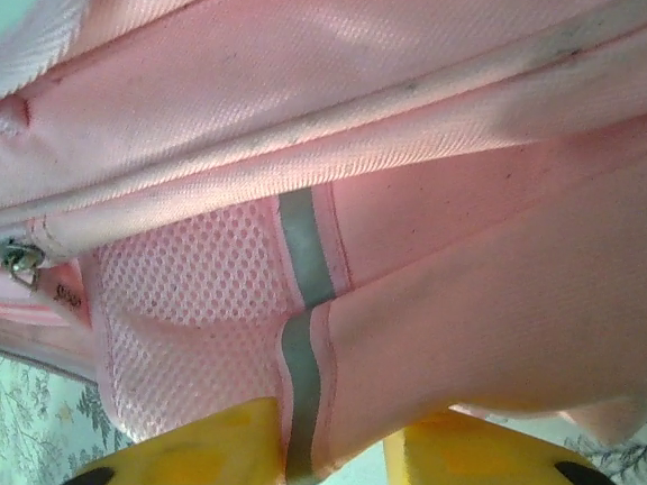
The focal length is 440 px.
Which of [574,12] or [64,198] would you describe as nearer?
[574,12]

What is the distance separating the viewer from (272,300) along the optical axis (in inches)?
4.47

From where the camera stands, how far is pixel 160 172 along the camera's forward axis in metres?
0.10

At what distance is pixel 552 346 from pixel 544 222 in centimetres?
2.5

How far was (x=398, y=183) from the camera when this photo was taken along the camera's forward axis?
0.335 ft

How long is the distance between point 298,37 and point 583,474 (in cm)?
8.5

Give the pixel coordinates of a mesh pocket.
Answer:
(189, 309)

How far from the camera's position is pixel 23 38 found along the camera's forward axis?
8.5 centimetres

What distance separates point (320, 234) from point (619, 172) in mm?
64

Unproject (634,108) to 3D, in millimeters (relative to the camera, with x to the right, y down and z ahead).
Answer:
(56, -24, 79)

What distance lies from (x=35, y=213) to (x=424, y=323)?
9.9 centimetres

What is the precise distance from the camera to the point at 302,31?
0.08m

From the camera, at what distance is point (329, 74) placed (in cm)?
8.1

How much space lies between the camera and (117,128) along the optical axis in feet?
0.31

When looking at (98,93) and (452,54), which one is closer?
(452,54)

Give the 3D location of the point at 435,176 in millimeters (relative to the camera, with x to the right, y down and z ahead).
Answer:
(25, -15, 99)

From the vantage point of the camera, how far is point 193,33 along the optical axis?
0.289 feet

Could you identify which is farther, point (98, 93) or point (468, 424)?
point (98, 93)
